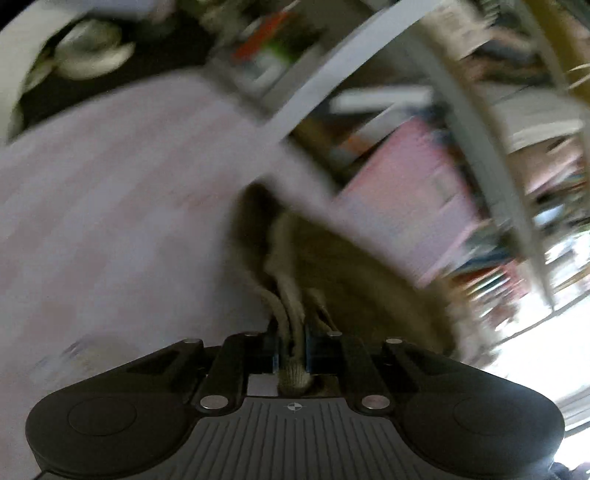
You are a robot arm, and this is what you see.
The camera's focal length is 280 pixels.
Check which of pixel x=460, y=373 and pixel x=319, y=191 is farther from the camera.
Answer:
pixel x=319, y=191
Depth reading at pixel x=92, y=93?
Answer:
~18.7 centimeters
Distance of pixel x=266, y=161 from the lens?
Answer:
~35.6 centimeters
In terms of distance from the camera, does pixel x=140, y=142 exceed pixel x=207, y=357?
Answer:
yes
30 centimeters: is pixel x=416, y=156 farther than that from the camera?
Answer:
yes
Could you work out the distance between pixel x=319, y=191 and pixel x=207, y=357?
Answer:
~37.2 centimeters
